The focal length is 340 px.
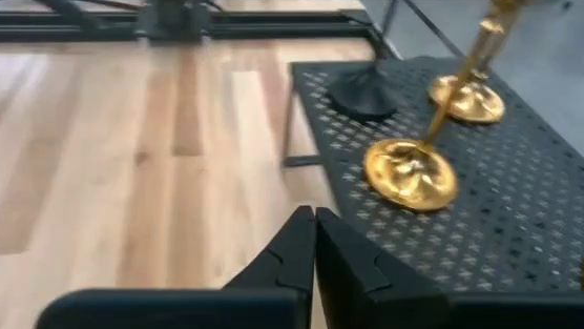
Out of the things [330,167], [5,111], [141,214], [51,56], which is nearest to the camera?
[330,167]

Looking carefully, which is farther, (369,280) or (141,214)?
(141,214)

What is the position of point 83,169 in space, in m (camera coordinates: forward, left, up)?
(0.385, 0.241, -0.006)

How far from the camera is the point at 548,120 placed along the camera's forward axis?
6.258 ft

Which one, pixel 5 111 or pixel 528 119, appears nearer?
pixel 528 119

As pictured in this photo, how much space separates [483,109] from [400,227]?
154 mm

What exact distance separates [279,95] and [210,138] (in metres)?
0.135

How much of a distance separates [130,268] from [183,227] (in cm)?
6.2

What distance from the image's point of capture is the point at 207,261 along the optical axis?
330mm

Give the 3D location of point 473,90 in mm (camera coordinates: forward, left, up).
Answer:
(300, -157, 64)

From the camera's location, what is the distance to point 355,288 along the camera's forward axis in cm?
6.2

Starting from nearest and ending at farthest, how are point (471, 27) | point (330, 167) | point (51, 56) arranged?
point (330, 167)
point (51, 56)
point (471, 27)

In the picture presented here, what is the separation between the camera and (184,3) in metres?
0.574

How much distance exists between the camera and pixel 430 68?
13.82 inches

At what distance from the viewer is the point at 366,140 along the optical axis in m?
0.270

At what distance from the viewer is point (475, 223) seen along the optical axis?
8.92 inches

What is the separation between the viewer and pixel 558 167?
271 millimetres

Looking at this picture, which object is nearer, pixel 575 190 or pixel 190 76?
pixel 575 190

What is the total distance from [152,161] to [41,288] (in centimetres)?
16.8

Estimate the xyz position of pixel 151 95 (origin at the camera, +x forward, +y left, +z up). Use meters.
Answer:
(0.486, 0.203, 0.100)

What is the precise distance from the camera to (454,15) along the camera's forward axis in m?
2.756

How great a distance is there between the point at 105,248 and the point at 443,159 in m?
0.316
